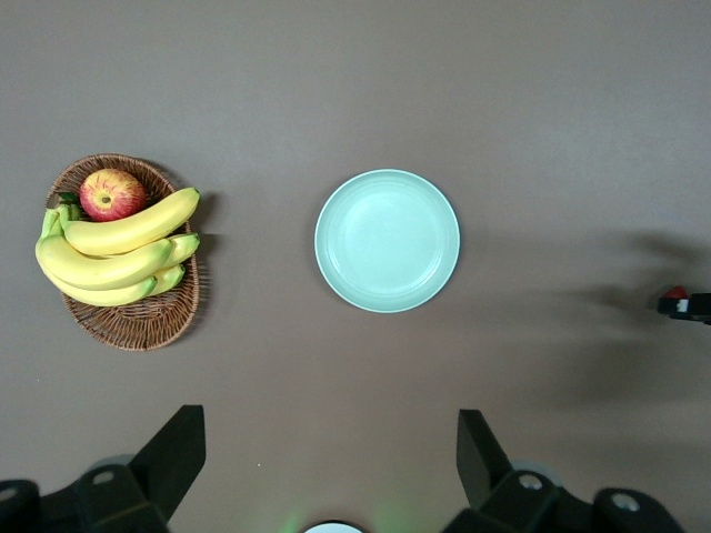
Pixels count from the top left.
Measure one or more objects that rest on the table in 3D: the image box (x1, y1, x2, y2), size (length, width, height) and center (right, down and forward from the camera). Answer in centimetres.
turquoise plate: [314, 169, 460, 313], [19.3, 19.3, 2.0], [4.4, -3.5, 60.7] cm

